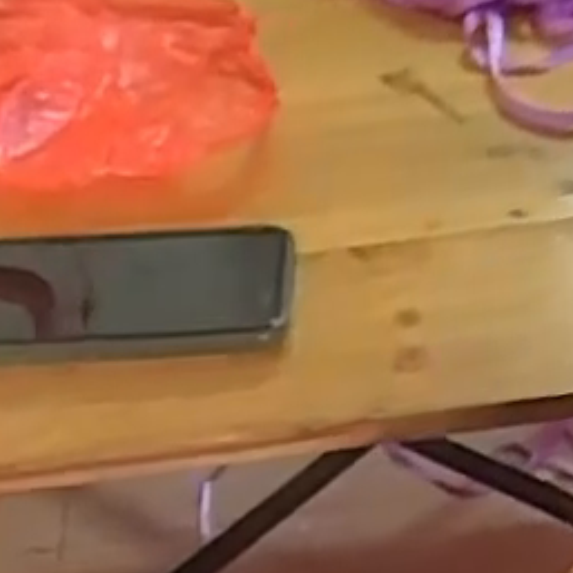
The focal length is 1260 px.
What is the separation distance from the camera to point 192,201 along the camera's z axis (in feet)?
2.050

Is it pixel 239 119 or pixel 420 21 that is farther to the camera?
pixel 420 21

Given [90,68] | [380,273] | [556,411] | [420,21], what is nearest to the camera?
[556,411]

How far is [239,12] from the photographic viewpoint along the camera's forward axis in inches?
29.51

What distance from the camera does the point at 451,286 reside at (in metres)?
0.578

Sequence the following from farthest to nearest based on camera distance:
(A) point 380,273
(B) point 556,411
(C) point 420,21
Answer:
(C) point 420,21 > (A) point 380,273 > (B) point 556,411

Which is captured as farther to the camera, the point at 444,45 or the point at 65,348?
the point at 444,45

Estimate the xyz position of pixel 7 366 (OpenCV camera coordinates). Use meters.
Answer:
(-0.120, 0.035, 0.569)

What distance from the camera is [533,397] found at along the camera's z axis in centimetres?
52.4

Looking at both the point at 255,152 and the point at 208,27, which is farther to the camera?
the point at 208,27

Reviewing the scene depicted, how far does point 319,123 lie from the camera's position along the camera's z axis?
2.176ft

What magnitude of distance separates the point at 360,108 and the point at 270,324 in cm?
16.8

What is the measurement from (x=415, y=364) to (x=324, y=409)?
0.046 meters

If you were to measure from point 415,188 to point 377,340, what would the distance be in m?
0.098

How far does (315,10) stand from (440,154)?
0.519 ft

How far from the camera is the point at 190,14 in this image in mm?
759

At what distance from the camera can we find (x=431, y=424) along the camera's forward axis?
530 mm

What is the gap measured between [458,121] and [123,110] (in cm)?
17.1

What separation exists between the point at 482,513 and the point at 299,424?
0.895m

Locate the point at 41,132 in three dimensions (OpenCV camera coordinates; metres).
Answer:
(-0.120, -0.076, 0.645)

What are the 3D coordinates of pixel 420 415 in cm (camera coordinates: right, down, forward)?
(5.6, 5.4, 52.4)

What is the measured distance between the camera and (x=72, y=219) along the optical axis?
2.045ft

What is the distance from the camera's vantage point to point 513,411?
0.528 metres
